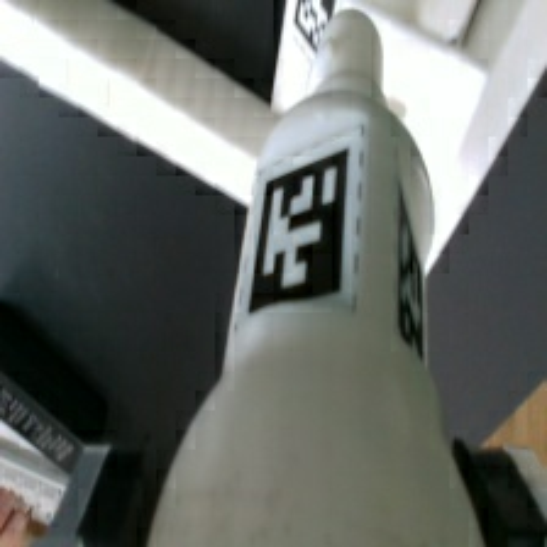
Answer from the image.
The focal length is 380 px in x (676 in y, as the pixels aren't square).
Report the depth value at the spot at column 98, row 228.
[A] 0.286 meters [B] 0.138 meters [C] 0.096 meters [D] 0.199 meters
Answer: A
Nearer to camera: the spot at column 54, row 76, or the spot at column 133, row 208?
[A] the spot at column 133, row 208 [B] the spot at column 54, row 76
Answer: B
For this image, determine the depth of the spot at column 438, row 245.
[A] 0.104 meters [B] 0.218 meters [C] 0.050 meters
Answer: B
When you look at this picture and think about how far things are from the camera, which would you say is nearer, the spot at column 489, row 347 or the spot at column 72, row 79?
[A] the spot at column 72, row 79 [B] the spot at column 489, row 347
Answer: A
